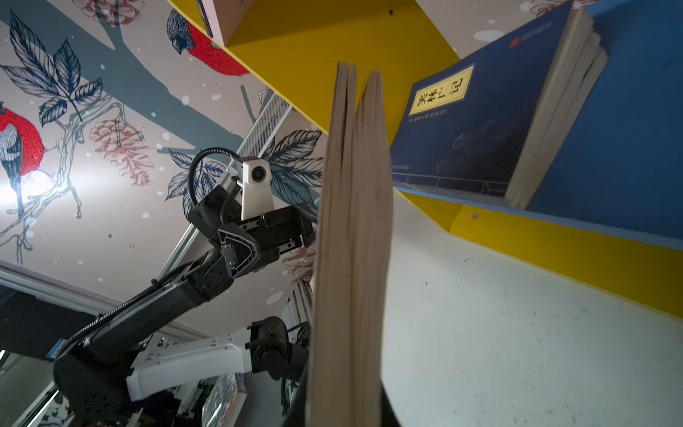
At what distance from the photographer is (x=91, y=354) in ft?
1.189

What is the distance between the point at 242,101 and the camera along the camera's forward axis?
0.680 meters

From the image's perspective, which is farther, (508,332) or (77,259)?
(77,259)

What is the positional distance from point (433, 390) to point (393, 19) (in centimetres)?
44.9

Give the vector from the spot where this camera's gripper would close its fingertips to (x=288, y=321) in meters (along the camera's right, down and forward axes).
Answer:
(-0.158, 0.270, 0.640)

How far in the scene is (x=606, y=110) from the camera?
0.164m

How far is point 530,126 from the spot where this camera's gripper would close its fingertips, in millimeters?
179

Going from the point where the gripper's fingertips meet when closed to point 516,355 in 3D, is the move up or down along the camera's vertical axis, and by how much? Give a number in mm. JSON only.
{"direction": "down", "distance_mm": 95}

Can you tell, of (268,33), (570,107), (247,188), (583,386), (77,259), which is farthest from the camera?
(77,259)

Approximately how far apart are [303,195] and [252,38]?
538 millimetres

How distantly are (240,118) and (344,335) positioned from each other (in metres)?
0.741

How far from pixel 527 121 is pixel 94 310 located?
97.1cm

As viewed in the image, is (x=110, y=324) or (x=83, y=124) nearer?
(x=110, y=324)

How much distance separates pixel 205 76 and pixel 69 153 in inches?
14.66

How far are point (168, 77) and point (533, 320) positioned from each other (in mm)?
864

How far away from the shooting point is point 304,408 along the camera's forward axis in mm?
61

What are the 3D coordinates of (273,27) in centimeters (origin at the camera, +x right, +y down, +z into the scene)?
(-7.5, -18.9, 26.5)

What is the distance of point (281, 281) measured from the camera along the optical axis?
81.8 cm

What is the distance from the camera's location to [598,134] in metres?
0.161

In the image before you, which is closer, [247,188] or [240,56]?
[240,56]

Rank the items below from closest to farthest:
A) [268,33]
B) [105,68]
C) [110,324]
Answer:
[268,33] → [110,324] → [105,68]

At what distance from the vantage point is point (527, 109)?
6.58 inches

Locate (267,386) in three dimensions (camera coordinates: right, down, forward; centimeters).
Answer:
(-19.4, 44.0, 63.6)

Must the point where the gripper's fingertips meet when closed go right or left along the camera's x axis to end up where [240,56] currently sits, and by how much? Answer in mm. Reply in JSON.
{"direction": "left", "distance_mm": 107}

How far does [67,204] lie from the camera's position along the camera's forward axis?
0.607 meters

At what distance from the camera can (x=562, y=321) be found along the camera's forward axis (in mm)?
240

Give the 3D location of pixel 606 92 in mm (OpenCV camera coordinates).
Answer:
(188, -78, 169)
